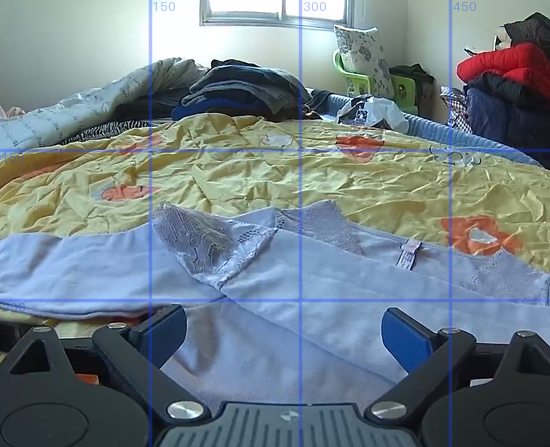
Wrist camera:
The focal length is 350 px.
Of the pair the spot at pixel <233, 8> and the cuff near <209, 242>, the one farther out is the spot at pixel <233, 8>.
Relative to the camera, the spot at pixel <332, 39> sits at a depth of 225 cm.
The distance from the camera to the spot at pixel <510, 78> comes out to 114 cm.
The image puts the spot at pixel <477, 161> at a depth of 56 cm.
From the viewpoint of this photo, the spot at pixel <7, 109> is 154 cm away.
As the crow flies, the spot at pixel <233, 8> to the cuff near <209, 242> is 216 cm.
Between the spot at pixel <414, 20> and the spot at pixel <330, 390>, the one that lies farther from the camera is the spot at pixel <414, 20>.
